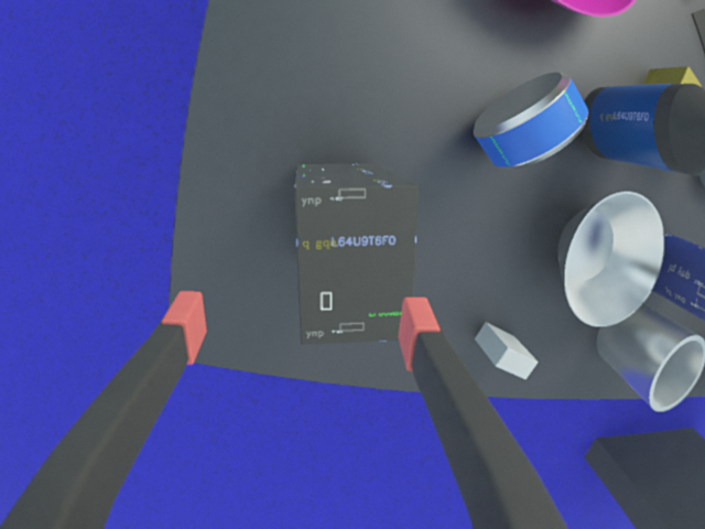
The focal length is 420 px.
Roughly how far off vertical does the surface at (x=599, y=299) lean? 28 deg
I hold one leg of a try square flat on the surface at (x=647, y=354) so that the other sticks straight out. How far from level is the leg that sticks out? 2 deg
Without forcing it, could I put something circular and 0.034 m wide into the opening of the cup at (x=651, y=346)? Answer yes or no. yes
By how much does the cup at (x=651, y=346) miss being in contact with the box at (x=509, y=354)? 0.107 m
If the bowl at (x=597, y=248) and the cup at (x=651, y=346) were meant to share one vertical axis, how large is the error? 0.125 m
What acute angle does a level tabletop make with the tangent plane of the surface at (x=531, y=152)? 41 deg
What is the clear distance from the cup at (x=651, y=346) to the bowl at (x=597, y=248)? 0.025 m
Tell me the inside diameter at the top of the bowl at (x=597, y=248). 0.118 m
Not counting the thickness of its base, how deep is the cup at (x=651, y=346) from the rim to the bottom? 0.097 m
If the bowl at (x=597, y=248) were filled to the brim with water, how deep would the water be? 0.049 m
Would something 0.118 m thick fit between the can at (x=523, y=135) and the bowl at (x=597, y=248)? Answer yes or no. no
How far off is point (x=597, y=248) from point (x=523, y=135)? 0.184 m
